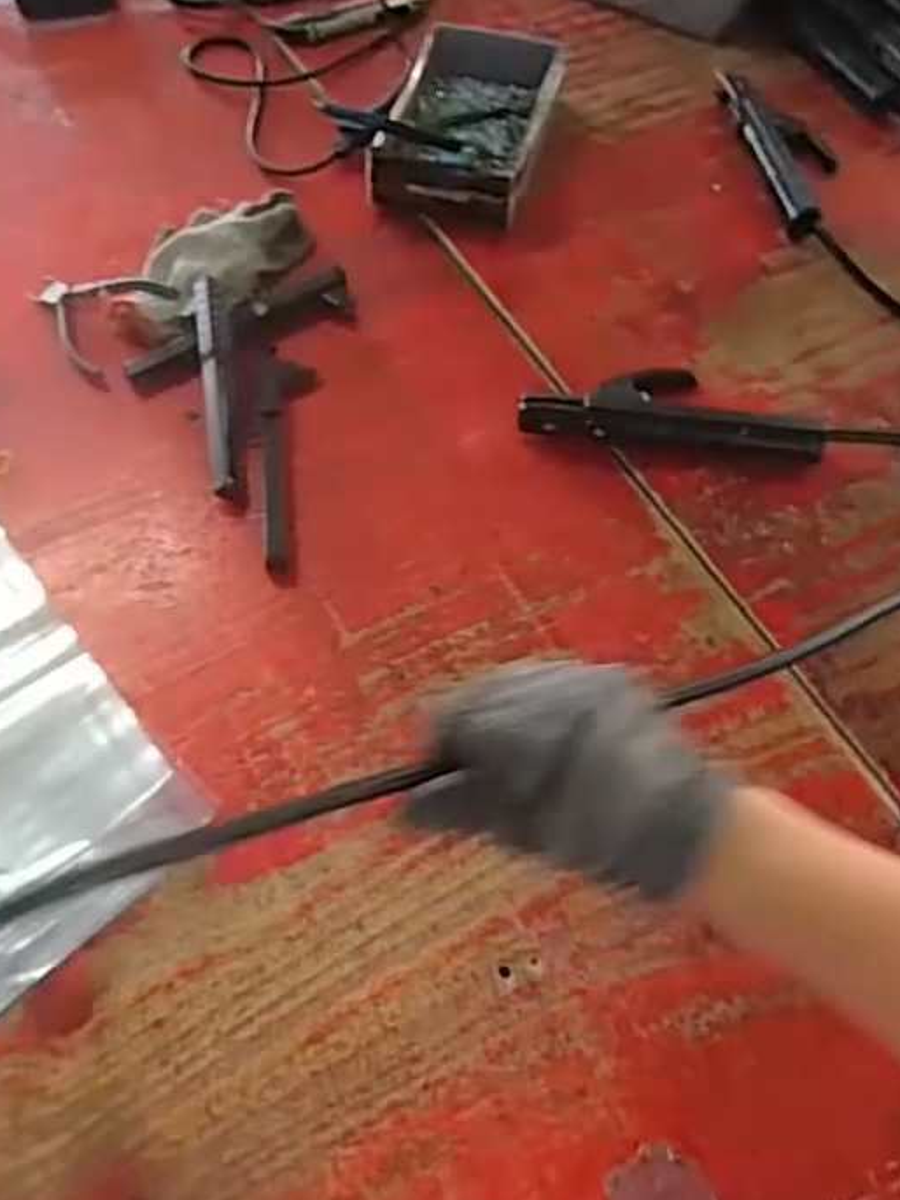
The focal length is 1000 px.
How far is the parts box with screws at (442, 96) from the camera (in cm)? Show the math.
Opposite edges: (492, 29), (429, 210)
True span ≈ 16.2 cm
Span in pixels = √((492 - 429)² + (210 - 29)²) = 192 px
Distance = focal length · true span / span in pixels = 1000 · 16.2 / 192 = 84.4 cm
